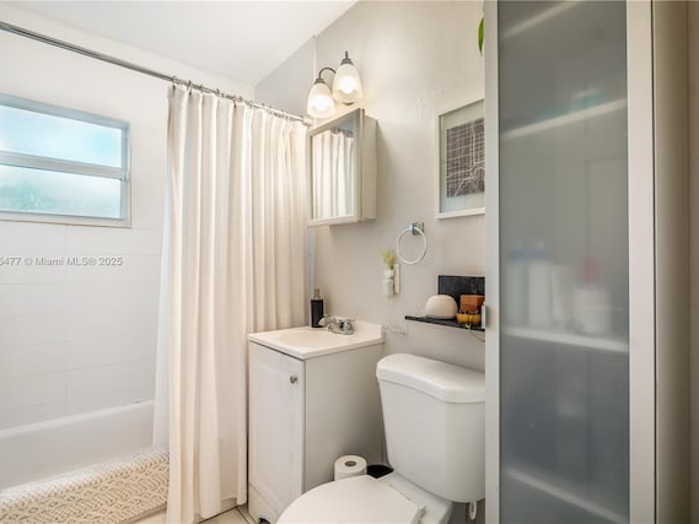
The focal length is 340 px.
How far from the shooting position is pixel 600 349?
27.9 inches

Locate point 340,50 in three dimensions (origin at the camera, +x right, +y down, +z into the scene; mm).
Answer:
(-47, -1212, 1969)

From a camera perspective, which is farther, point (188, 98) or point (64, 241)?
point (64, 241)

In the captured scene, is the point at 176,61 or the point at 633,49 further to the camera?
the point at 176,61

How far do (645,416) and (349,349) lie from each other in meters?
1.05

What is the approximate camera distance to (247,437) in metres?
1.77

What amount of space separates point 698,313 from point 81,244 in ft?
9.19

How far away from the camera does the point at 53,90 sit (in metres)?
2.08

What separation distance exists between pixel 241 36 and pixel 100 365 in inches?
87.9

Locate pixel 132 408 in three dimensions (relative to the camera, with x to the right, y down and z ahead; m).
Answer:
(-1.37, 0.92, 2.20)

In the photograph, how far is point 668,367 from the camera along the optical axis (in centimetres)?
67

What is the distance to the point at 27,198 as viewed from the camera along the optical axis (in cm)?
206

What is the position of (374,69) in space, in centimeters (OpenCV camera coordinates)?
(13, -99, 175)

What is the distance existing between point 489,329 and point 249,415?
1.36m

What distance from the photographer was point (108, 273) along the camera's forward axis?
223 cm

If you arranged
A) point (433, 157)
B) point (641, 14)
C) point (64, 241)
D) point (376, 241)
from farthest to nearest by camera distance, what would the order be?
point (64, 241) > point (376, 241) > point (433, 157) > point (641, 14)

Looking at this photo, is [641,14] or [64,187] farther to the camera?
[64,187]

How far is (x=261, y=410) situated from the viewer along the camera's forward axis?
1.64 m

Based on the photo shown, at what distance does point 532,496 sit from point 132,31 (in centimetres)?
297

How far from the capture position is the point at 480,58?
129 centimetres

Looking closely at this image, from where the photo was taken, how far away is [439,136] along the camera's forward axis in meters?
1.43

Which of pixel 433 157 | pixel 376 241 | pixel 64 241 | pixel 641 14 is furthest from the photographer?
pixel 64 241

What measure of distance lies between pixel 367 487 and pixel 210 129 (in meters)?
1.73
